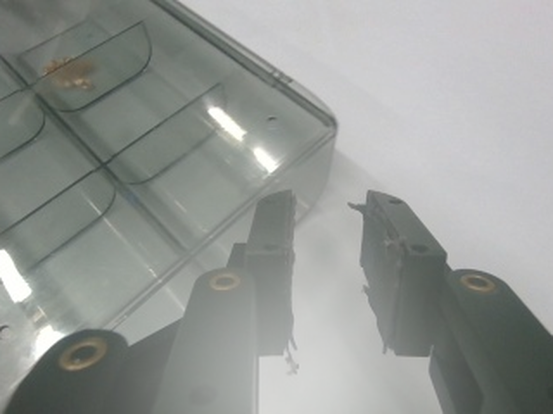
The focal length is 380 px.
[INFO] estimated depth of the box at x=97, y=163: 174 mm
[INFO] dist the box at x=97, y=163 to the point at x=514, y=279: 184 mm
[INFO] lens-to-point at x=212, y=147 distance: 176 mm
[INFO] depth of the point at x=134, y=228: 158 mm
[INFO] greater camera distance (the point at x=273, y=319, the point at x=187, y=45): the point at x=187, y=45
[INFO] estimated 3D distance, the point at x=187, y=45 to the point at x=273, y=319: 182 mm
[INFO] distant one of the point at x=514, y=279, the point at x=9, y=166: the point at x=9, y=166
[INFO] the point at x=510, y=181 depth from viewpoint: 165 mm
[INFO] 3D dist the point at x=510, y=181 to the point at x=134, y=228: 166 mm
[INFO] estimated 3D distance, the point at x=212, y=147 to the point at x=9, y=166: 91 mm
